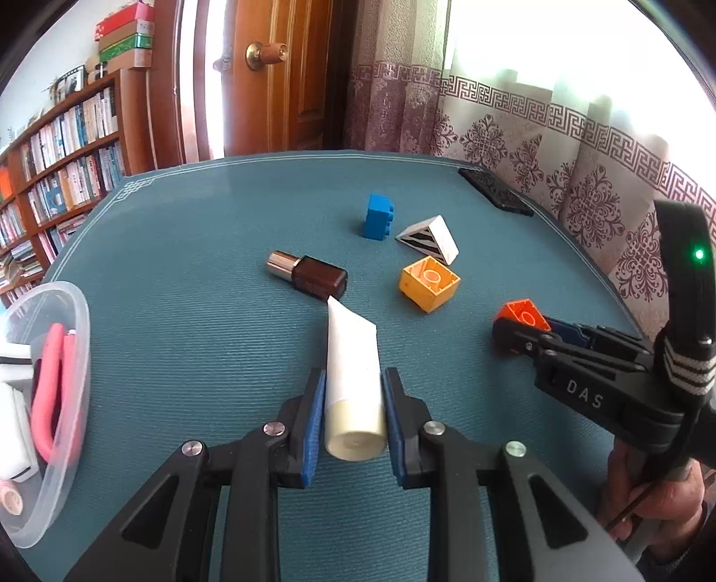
A string stretched from the white tube located at column 351, row 358 to the brown bottle located at column 313, row 276 would measure 85 mm.
To fit around the brown bottle, the fingers should spread 26 mm.
Between the brown bottle and the white tube, the one that comes first in depth is the white tube.
